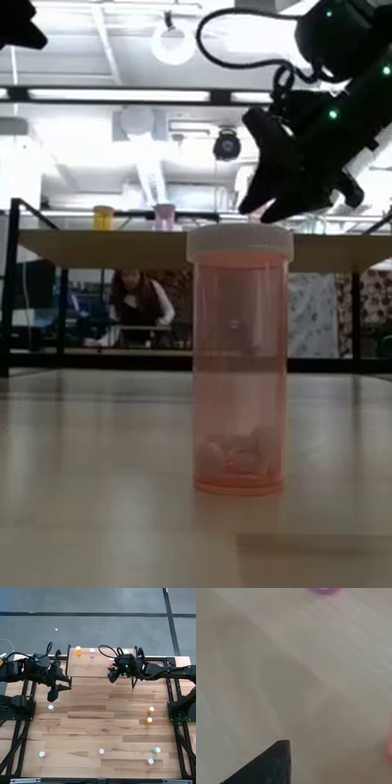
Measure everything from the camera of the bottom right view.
Measured from the camera, the farther of the surface at (247, 718) and the surface at (321, 629) is the surface at (321, 629).
Between the surface at (308, 696) and the surface at (247, 718), the distance is 3.0cm.
Taking depth into account, the surface at (368, 609) and the surface at (321, 629) are 3.0cm apart.
The photo places the surface at (368, 609) at a depth of 18.2cm.
The camera is separated from the surface at (333, 715) by 14.5cm.
Comparing how far the surface at (329, 589) and the surface at (308, 696) are from the camera, the nearer is the surface at (308, 696).
